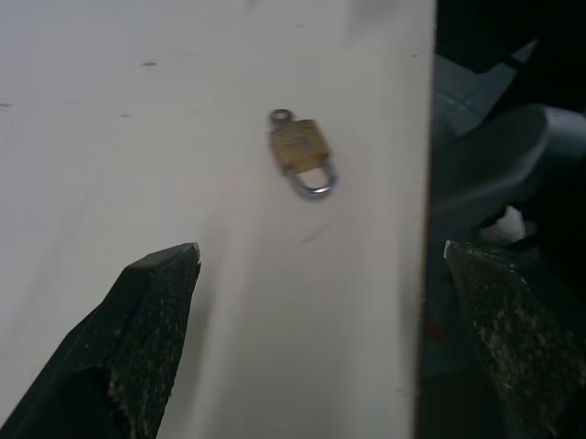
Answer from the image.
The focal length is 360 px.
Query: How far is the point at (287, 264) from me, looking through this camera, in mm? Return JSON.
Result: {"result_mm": 138}
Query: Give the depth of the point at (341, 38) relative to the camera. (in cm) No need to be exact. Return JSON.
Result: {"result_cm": 21}
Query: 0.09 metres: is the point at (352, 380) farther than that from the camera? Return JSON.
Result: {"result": true}
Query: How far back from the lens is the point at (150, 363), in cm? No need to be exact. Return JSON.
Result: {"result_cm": 7}
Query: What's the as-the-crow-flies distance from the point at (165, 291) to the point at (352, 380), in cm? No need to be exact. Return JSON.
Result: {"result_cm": 7}
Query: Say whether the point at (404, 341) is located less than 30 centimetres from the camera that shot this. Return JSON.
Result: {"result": true}
